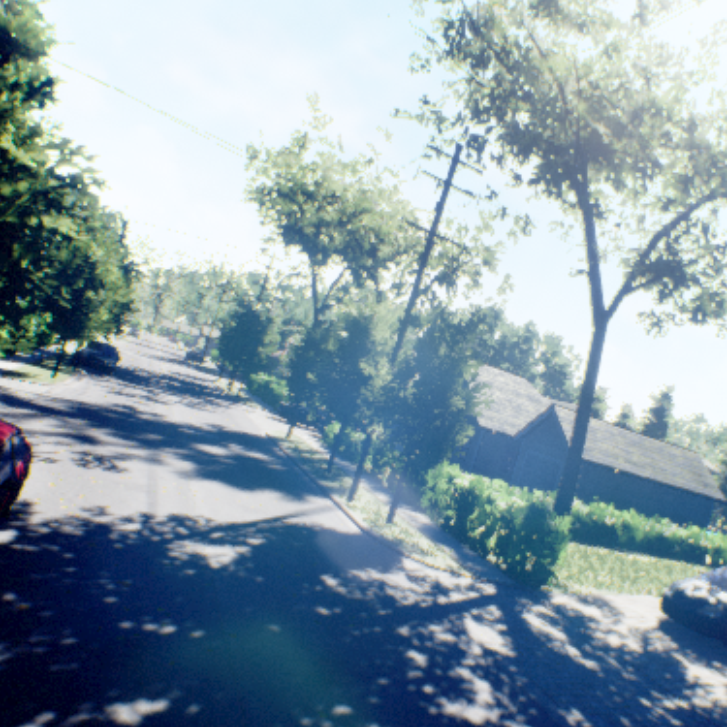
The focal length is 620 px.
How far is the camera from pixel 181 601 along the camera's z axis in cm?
936

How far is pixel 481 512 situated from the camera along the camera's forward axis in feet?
58.6

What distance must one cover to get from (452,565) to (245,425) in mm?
19825

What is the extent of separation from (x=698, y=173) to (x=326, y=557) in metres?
18.1

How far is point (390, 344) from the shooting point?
83.3 feet

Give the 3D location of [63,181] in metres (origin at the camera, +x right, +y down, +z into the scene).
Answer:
(-5.50, -3.38, 12.93)

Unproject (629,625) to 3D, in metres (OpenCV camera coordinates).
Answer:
(6.29, 6.22, 13.60)

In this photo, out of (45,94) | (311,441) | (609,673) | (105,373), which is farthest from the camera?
(105,373)

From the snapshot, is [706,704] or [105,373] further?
[105,373]

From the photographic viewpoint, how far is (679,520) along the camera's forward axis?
3166cm

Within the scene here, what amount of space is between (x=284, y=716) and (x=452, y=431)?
1120cm

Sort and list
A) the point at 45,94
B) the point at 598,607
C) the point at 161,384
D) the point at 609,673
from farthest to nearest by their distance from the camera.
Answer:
the point at 161,384
the point at 598,607
the point at 45,94
the point at 609,673

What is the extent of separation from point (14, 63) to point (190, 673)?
2712 cm

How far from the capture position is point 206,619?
8.97 meters

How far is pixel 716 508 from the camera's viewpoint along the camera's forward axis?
6857 cm

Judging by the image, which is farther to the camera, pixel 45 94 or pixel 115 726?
pixel 45 94

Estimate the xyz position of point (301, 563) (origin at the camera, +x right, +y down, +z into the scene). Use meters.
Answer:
(-1.14, 4.02, 12.54)

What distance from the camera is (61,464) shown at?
1552 centimetres

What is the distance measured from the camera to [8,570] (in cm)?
910

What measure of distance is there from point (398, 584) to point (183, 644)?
5622 millimetres

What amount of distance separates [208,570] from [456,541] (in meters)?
9.21

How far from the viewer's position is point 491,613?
12.2 metres

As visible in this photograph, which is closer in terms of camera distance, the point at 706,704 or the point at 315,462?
the point at 706,704
